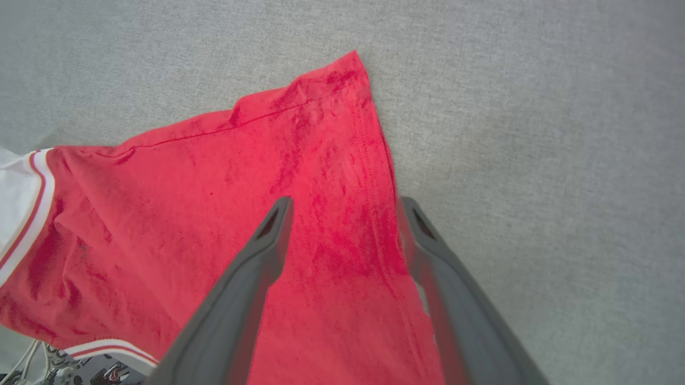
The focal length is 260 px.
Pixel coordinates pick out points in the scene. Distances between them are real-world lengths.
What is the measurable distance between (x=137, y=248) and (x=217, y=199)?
71 mm

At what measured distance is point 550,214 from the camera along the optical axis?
169 millimetres

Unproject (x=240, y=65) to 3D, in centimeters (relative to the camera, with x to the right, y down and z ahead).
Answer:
(-8.3, -10.3, 21.4)

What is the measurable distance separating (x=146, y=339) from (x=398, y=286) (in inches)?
8.23

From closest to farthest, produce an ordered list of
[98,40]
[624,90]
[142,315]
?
[624,90] → [142,315] → [98,40]

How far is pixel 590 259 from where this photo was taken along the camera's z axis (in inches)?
6.44

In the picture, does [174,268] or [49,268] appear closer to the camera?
[174,268]

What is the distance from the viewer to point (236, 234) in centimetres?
19.8

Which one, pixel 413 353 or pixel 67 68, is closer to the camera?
pixel 413 353

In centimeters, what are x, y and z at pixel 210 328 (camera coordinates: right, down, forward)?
(-2.9, 3.1, 5.8)

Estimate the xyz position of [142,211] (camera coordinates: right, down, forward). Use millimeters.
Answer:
(-159, 17, 206)

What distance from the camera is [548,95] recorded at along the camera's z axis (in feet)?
0.579

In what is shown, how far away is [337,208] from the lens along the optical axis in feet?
0.611

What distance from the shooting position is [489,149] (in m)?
0.178

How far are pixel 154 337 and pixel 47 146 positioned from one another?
21.3 cm

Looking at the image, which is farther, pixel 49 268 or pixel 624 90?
pixel 49 268

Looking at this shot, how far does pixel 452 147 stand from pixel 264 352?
0.660 ft

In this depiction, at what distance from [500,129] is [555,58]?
68 millimetres

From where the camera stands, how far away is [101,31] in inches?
9.67

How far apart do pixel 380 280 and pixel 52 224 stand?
0.985 ft

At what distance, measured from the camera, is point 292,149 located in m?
0.194

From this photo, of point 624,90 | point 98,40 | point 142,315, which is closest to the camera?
point 624,90

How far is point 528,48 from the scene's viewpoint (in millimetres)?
183
